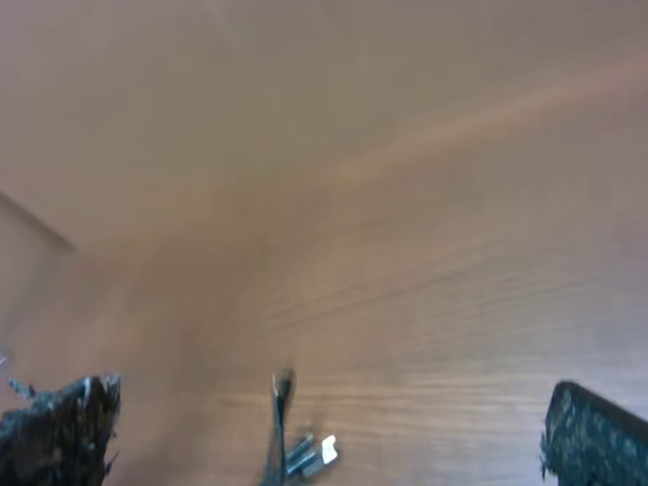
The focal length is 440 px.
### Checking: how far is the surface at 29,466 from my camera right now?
7.0 cm

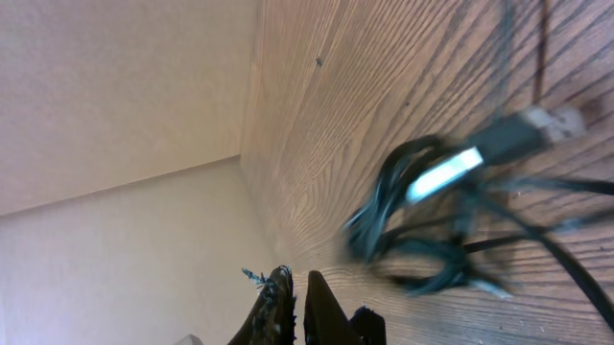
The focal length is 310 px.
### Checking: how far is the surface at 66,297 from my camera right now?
76.0 cm

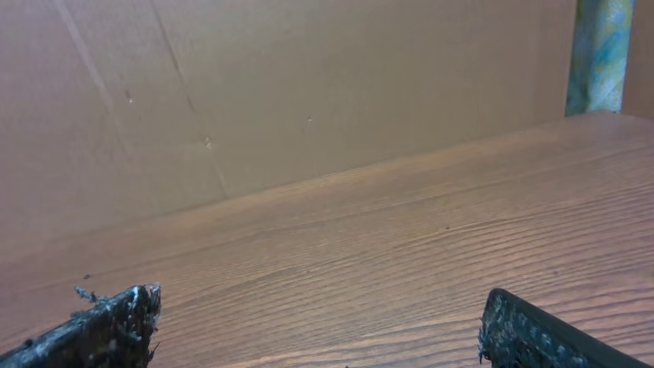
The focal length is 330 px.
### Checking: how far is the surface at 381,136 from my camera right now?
62.2 cm

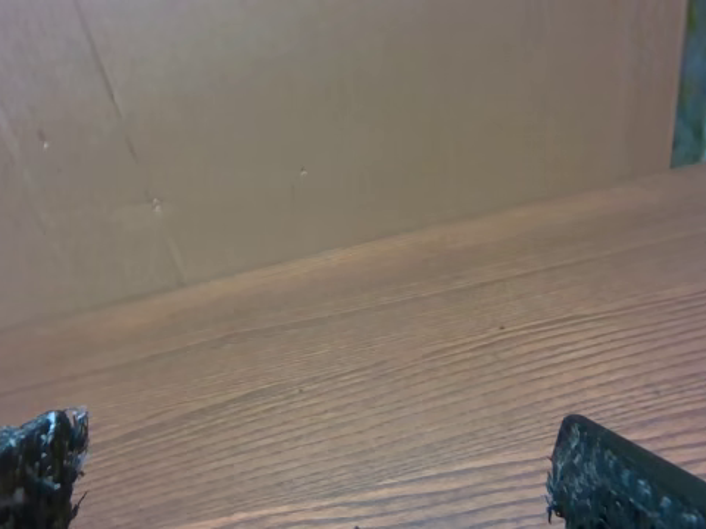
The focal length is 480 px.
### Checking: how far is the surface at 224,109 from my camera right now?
55.7 cm

